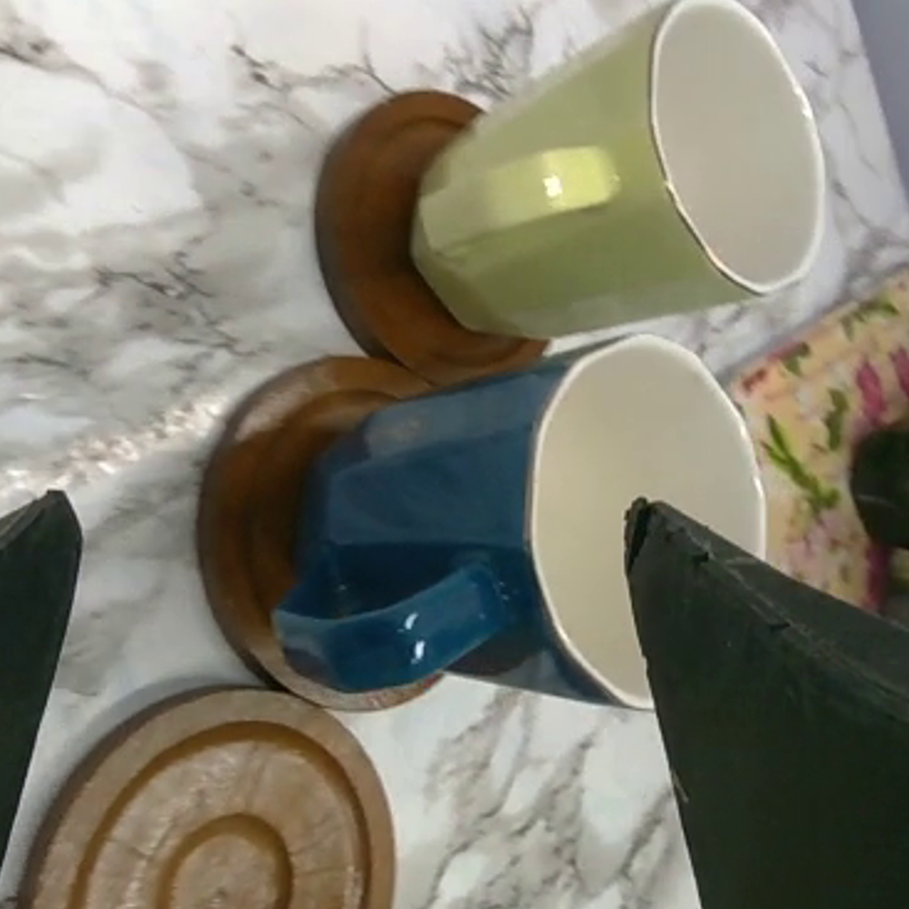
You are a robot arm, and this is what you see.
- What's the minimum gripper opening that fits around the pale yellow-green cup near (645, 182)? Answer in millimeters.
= 77
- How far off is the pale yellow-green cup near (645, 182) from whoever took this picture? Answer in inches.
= 9.5
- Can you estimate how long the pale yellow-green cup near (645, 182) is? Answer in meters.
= 0.124
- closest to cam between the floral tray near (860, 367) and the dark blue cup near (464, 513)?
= dark blue cup
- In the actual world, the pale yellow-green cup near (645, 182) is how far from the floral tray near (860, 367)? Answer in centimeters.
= 34.7
